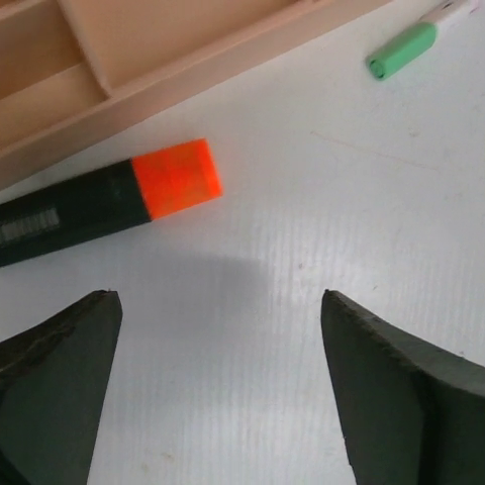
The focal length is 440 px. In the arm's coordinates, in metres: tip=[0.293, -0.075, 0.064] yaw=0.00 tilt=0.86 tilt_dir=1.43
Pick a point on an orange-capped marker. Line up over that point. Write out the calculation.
Orange-capped marker: pixel (150, 186)
Spot straight below the gripper: (202, 283)
Error right in the picture ≈ -0.023 m
Error up in the picture ≈ 0.042 m
Picture right, in the arm's axes = (cos(yaw), sin(yaw)) = (cos(0.00), sin(0.00)) = (1.000, 0.000)
Picture up, in the arm's axes = (-sin(yaw), cos(yaw)) = (0.000, 1.000)
Move = error right × picture right + error up × picture up = -0.023 × (1.000, 0.000) + 0.042 × (0.000, 1.000) = (-0.023, 0.042) m
Goal = tip + move = (0.293, -0.075) + (-0.023, 0.042) = (0.270, -0.033) m
Length of the move = √((-0.023)² + 0.042²) = 0.048 m
Lined up before moving (within 0.02 m)? 0.048 ≥ 0.02, so no
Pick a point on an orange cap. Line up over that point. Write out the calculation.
Orange cap: pixel (174, 172)
Spot straight below the gripper: (202, 283)
Error right in the picture ≈ -0.013 m
Error up in the picture ≈ 0.048 m
Picture right, in the arm's axes = (cos(yaw), sin(yaw)) = (cos(0.00), sin(0.00)) = (1.000, 0.000)
Picture up, in the arm's axes = (-sin(yaw), cos(yaw)) = (0.000, 1.000)
Move = error right × picture right + error up × picture up = -0.013 × (1.000, 0.000) + 0.048 × (0.000, 1.000) = (-0.013, 0.048) m
Goal = tip + move = (0.293, -0.075) + (-0.013, 0.048) = (0.280, -0.027) m
Length of the move = √((-0.013)² + 0.048²) = 0.050 m
Lined up before moving (within 0.02 m)? 0.050 ≥ 0.02, so no
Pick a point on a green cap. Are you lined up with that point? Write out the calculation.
Green cap: pixel (405, 47)
Spot straight below the gripper: (202, 283)
Error right in the picture ≈ 0.089 m
Error up in the picture ≈ 0.106 m
Picture right, in the arm's axes = (cos(yaw), sin(yaw)) = (cos(0.00), sin(0.00)) = (1.000, 0.000)
Picture up, in the arm's axes = (-sin(yaw), cos(yaw)) = (0.000, 1.000)
Move = error right × picture right + error up × picture up = 0.089 × (1.000, 0.000) + 0.106 × (0.000, 1.000) = (0.089, 0.106) m
Goal = tip + move = (0.293, -0.075) + (0.089, 0.106) = (0.382, 0.031) m
Length of the move = √(0.089² + 0.106²) = 0.138 m
Lined up (within 0.02 m)? 0.138 ≥ 0.02, so no
